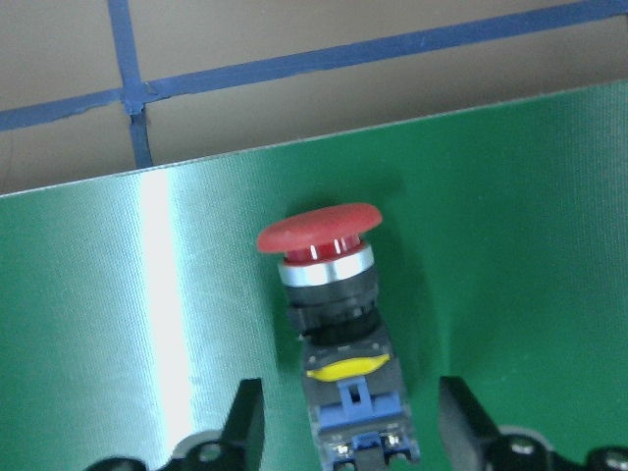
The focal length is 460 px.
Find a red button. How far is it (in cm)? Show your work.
Position in the image: (326, 233)
Endpoints: (258, 247), (379, 223)
Size in pixels = sqrt((379 - 258)^2 + (247 - 223)^2) = 123 px
True size ≈ 4.0 cm
Depth = focal length * true size / size in pixels = 460 * 4.0 / 123 = 15.0 cm
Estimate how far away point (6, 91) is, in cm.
22.9
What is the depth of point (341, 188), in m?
0.16
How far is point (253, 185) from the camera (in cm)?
16.1
